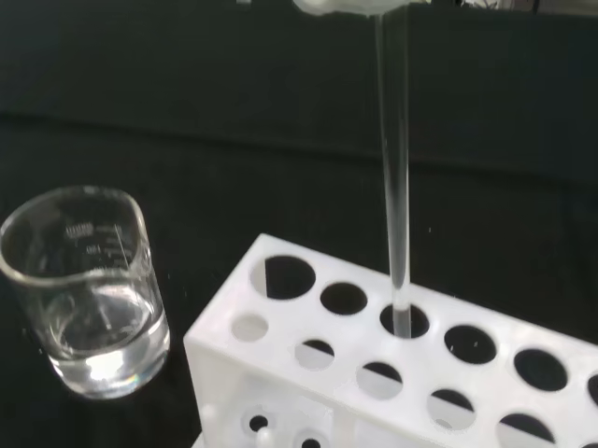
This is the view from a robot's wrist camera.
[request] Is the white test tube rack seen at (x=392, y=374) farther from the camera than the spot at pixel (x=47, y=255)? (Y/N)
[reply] N
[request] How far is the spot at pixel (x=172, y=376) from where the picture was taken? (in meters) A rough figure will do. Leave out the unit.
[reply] 0.33
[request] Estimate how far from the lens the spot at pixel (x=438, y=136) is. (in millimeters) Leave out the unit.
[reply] 498
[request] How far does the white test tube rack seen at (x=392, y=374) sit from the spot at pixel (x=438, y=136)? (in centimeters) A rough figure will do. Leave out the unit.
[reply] 32
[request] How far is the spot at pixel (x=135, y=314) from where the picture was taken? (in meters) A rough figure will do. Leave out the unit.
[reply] 0.29
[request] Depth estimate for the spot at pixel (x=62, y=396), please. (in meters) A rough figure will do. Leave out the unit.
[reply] 0.32
